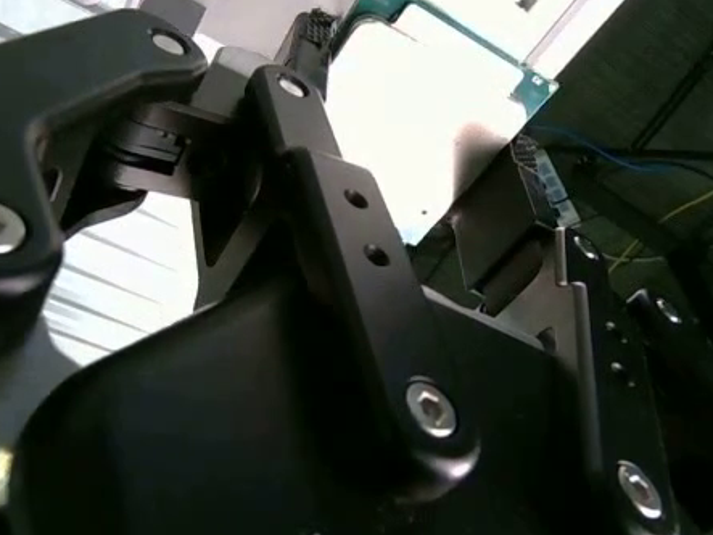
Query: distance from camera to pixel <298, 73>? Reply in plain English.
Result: It's about 116 mm away.
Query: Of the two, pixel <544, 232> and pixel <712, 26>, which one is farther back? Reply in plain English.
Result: I think pixel <712, 26>.
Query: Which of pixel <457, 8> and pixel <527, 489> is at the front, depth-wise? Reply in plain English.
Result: Pixel <527, 489> is closer to the camera.
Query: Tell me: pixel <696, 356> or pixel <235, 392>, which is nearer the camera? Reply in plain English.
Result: Going with pixel <235, 392>.
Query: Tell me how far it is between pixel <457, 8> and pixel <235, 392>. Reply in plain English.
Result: Estimated: 307 mm.
